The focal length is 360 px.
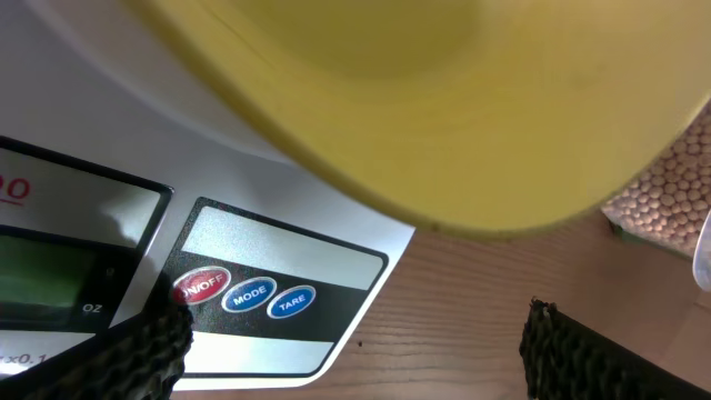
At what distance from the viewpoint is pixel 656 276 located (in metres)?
0.42

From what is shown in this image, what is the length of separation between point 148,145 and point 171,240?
2.4 cm

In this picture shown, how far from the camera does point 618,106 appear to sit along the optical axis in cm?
6.6

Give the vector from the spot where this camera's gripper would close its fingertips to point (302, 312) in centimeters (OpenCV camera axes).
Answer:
(-1.7, 0.3, 2.3)

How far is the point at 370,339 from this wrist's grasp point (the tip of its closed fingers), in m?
0.08

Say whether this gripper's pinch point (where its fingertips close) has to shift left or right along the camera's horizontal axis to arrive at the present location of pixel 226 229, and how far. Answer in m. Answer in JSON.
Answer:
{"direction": "left", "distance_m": 0.032}

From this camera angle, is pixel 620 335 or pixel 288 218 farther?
pixel 620 335

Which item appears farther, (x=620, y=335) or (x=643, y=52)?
(x=620, y=335)

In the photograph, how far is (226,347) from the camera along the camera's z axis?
10.9 cm

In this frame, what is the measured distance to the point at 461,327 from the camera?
21.2 centimetres

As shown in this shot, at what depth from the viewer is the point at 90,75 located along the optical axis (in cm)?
6.5

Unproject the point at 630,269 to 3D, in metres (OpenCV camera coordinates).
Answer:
(0.273, 0.069, 0.358)

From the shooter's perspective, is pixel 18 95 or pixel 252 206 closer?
pixel 18 95

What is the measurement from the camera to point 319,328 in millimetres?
125

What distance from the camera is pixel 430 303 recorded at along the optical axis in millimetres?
187

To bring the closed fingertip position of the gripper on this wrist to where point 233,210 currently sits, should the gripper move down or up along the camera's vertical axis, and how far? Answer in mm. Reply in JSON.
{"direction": "up", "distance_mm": 31}

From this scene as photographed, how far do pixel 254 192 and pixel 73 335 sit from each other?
5.4 cm

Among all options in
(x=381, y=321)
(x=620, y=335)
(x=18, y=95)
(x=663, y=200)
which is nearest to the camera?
(x=18, y=95)

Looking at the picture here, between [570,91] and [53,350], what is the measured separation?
12.7 centimetres

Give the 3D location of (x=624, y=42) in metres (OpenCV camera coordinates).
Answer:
(0.054, -0.032, 0.072)

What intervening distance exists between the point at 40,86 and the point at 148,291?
0.165 feet

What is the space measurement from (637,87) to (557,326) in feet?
0.18

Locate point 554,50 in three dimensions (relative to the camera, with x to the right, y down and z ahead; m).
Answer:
(0.042, -0.032, 0.077)

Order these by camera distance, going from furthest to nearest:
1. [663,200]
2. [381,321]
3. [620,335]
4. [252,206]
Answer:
[620,335], [663,200], [381,321], [252,206]

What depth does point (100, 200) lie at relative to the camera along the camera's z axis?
0.243ft

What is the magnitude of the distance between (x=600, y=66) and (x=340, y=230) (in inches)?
2.98

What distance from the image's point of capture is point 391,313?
0.565 feet
